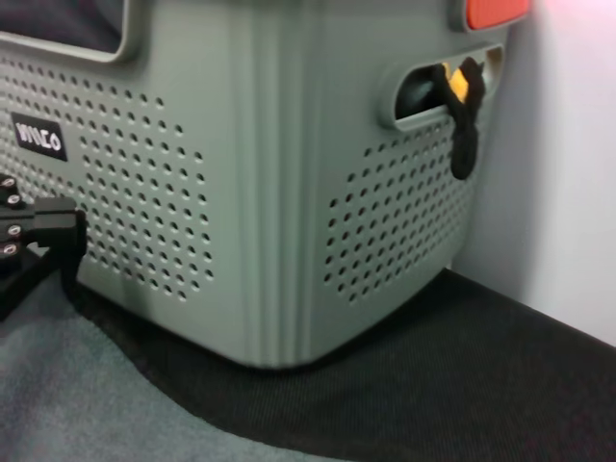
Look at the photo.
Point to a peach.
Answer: not in frame
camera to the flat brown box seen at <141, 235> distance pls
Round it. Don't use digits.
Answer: can't see any flat brown box
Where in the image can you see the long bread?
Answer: no long bread in this image
storage box visible?
Answer: yes
